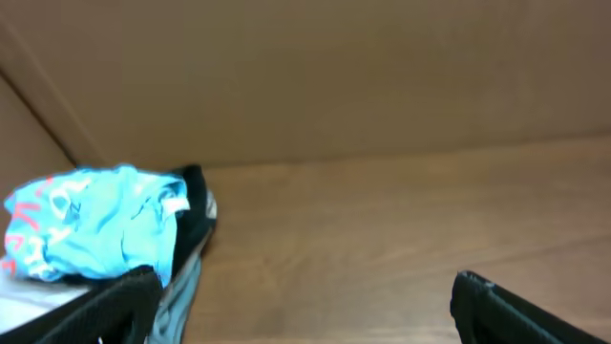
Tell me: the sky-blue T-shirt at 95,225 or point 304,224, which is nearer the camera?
the sky-blue T-shirt at 95,225
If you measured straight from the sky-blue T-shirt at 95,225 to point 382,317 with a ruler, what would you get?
about 36.2 centimetres
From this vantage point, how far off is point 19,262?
about 35.6 centimetres
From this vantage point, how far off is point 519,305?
about 7.0 centimetres
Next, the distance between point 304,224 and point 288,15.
about 33.5 centimetres
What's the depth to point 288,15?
about 48.0 centimetres
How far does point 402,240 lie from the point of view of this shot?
about 48.1 centimetres
